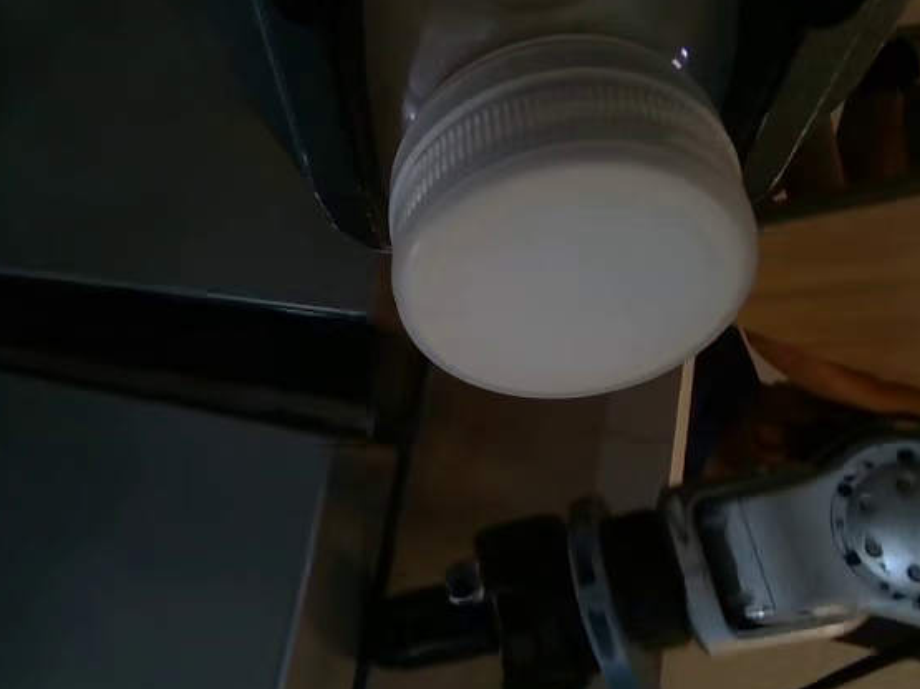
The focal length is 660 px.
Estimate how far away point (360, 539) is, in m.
0.264
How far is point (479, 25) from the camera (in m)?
0.068
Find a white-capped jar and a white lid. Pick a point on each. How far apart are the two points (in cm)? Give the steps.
White-capped jar: pixel (547, 50), depth ~ 6.5 cm
White lid: pixel (574, 227), depth ~ 6.2 cm
Difference across the image ~ 1.8 cm
Depth difference = 6.5 - 6.2 = 0.3 cm
Total distance = sqrt(difference across the image**2 + depth difference**2) = sqrt(1.8**2 + 0.3**2) = 1.8 cm
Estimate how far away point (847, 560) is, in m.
0.209
